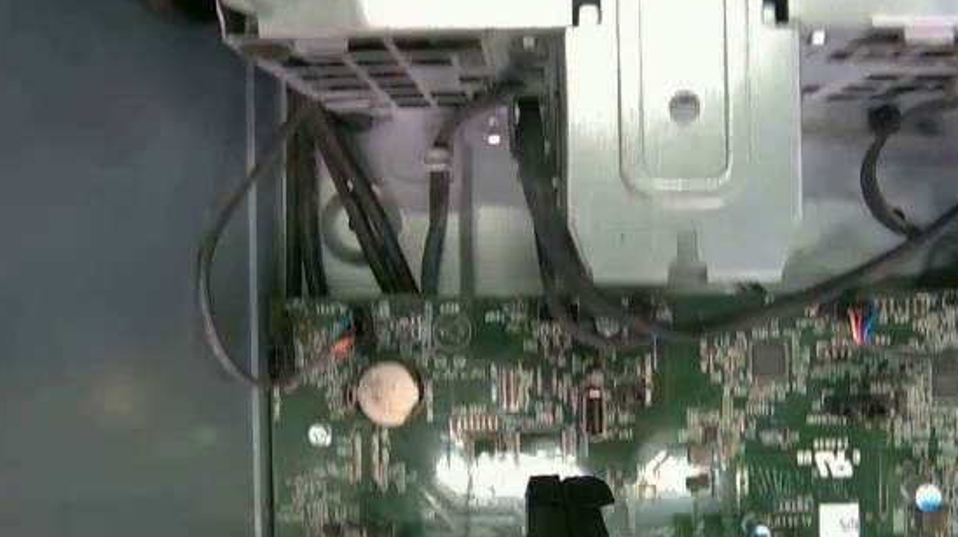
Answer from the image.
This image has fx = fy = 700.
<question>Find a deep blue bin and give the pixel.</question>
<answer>The camera can't see the deep blue bin from here.</answer>
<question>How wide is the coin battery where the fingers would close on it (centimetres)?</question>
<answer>Best guess: 2.1cm.</answer>
